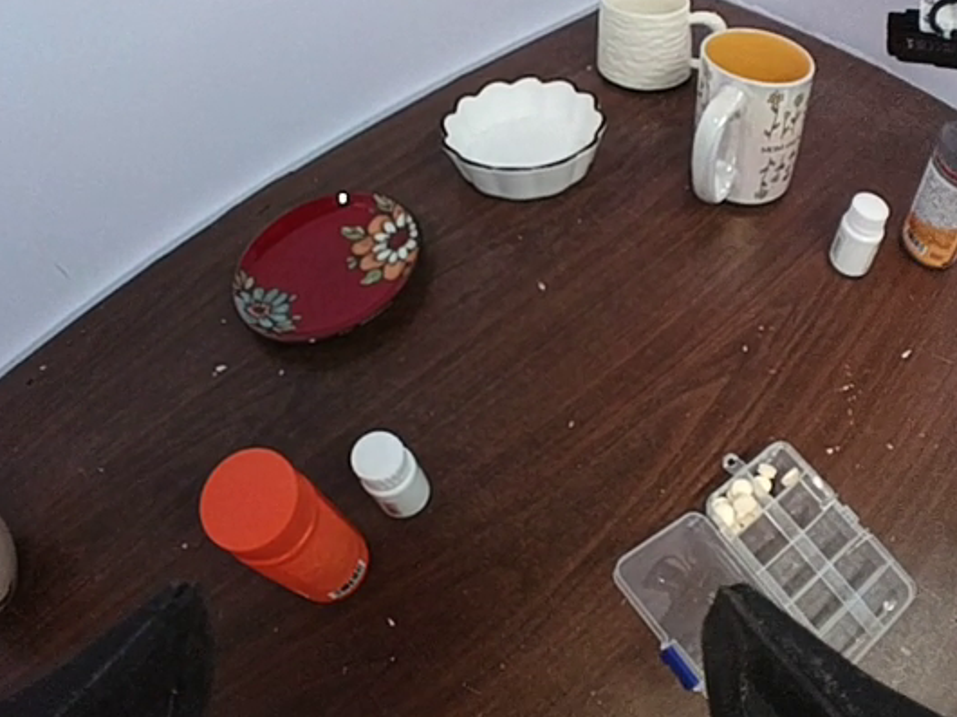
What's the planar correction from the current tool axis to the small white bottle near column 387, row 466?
You'd move 1.5in to the left and 4.5in down.
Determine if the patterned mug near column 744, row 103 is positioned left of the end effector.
No
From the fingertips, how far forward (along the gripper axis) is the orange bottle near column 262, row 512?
Roughly 5.0in ahead of the tips.
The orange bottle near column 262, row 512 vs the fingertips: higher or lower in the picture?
In the picture, the orange bottle near column 262, row 512 appears higher than the fingertips.
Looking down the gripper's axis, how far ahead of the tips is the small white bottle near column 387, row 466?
Roughly 7.3in.
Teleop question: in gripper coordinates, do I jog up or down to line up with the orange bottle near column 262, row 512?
The gripper should go down.
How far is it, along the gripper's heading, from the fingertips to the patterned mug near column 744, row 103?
Approx. 13.4in.
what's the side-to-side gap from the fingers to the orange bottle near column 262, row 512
I'd say 3.4in to the left.
